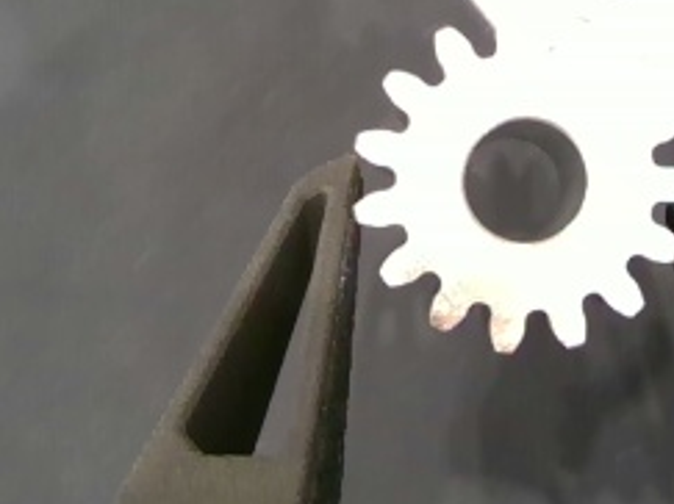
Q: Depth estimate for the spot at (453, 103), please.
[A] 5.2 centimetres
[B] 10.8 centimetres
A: B
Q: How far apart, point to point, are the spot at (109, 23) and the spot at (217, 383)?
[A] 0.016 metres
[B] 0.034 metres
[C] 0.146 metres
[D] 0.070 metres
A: C
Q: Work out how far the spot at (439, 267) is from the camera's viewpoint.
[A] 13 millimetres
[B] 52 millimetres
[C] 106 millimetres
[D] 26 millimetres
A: C
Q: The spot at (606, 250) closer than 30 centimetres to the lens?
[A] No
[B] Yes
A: B
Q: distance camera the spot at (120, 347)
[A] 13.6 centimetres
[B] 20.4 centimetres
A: B
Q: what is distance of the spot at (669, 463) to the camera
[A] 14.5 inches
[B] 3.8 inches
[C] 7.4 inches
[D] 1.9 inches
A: C
